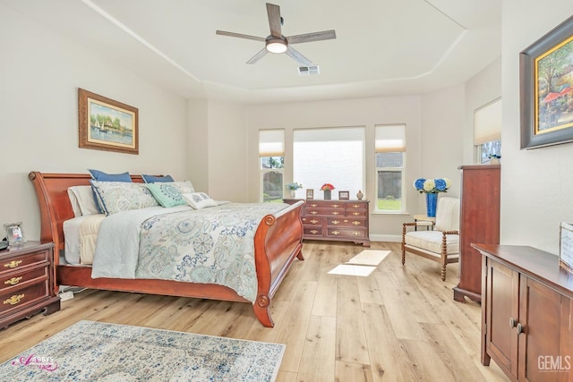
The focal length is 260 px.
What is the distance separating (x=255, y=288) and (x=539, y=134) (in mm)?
2139

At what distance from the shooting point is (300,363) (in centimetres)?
164

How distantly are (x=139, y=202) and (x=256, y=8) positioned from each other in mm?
2464

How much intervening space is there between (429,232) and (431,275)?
609 millimetres

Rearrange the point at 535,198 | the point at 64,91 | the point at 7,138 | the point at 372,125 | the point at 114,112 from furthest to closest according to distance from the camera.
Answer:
1. the point at 372,125
2. the point at 114,112
3. the point at 64,91
4. the point at 7,138
5. the point at 535,198

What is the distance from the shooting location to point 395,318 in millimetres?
2180

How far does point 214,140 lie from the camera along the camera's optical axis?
5227 mm

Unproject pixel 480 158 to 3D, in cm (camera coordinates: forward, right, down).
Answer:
(400, 303, -50)

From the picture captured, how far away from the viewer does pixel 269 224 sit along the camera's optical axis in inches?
80.4

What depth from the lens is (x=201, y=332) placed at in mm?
2002

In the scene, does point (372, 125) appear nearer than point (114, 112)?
No

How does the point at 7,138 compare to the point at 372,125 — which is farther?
the point at 372,125

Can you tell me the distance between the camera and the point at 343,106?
5164mm

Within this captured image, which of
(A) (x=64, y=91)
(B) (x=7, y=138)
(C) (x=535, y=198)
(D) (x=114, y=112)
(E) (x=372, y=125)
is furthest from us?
(E) (x=372, y=125)

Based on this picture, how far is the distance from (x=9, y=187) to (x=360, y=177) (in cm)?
499

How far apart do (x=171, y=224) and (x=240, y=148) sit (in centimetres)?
346

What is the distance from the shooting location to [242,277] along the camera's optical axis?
2.07 metres

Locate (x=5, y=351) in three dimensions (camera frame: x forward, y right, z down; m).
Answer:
(1.78, -1.96, 1.12)

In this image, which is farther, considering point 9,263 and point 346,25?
point 346,25

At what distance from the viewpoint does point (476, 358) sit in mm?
1677

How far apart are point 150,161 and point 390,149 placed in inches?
173

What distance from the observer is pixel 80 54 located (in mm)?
3066

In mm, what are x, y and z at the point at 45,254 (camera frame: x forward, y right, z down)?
(2283, -2156, 568)
